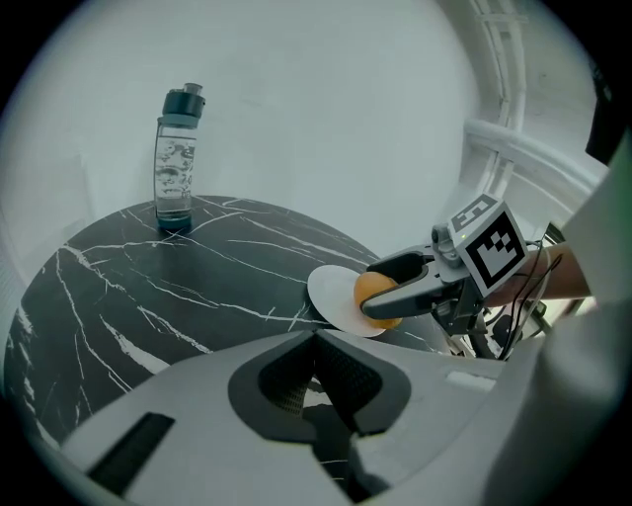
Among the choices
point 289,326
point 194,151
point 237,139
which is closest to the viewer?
point 289,326

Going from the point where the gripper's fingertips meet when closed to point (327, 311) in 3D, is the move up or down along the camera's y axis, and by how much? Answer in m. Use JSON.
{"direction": "down", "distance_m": 0.027}

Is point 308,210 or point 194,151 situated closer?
point 194,151

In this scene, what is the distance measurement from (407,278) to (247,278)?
0.247m

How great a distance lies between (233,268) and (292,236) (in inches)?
7.42

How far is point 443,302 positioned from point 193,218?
1.528 feet

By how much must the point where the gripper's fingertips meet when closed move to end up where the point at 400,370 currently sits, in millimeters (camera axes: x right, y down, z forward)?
(29, -2, -60)

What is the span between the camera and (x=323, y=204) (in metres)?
0.720

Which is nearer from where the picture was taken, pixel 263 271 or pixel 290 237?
pixel 263 271

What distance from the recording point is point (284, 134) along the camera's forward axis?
1.596ft

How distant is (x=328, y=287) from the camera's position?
24.7cm

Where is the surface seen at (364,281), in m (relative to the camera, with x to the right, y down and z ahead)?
(0.072, 0.039, 0.204)

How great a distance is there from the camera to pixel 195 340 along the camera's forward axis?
0.362ft

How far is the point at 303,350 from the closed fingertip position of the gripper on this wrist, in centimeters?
3.0

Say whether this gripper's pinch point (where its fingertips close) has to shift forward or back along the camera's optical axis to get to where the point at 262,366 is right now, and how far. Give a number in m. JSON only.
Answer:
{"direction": "back", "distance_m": 0.054}

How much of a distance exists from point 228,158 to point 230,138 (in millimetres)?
73

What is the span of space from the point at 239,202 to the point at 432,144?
1.334 meters

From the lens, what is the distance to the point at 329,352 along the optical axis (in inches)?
3.25

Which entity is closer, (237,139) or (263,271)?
(263,271)

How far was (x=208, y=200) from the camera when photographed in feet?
1.278

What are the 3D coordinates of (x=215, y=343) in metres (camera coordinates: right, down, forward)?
(-0.097, 0.089, 0.118)

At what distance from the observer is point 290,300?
0.201 m

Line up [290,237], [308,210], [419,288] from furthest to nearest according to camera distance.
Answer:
[308,210], [290,237], [419,288]

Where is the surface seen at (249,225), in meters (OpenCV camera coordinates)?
(-0.159, -0.068, 0.343)

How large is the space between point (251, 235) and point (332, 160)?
550 mm

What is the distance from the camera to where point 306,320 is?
0.598 ft

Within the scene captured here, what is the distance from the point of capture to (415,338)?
21.3 centimetres
